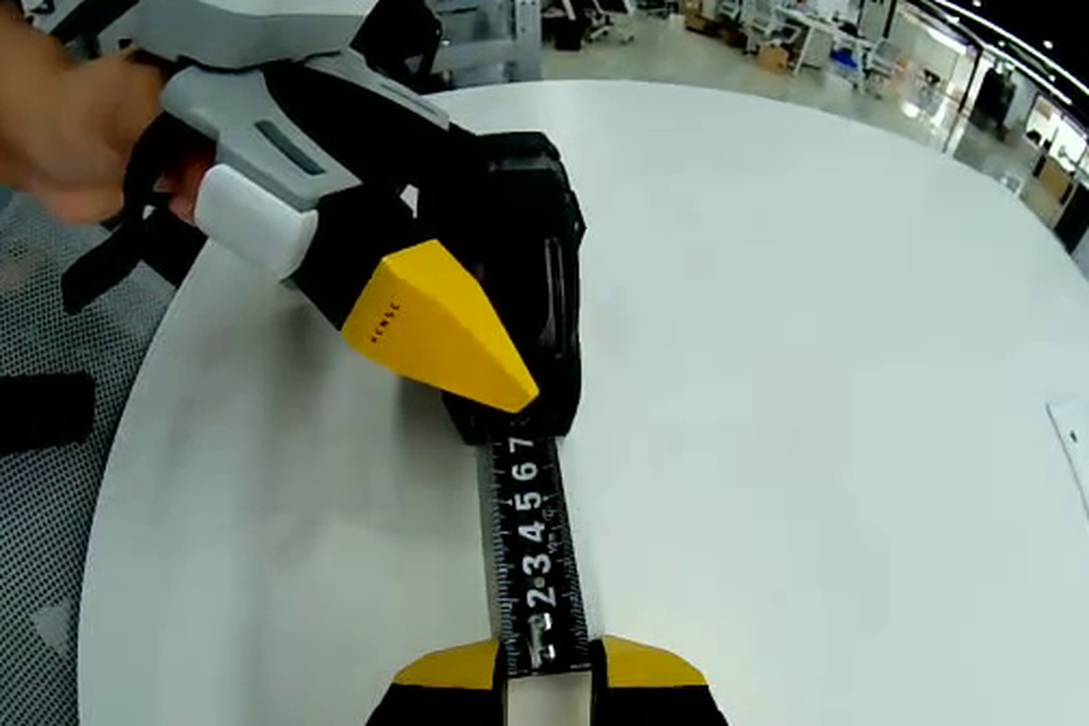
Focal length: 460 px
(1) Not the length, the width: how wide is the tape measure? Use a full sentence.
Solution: The span of the tape measure from edge to edge is 2.2 centimeters.
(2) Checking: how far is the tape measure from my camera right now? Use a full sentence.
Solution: The distance from the camera to the tape measure is 10.9 centimeters.
